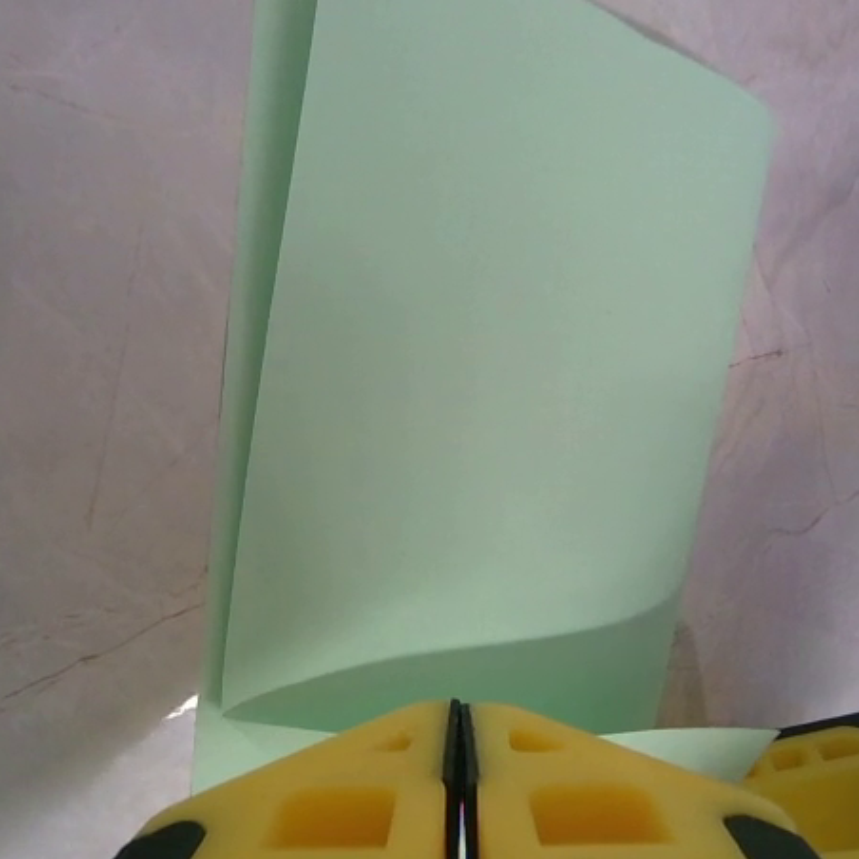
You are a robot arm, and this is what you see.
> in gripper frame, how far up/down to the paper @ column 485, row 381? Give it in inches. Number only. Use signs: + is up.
1.2
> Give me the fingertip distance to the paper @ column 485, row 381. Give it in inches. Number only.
2.1
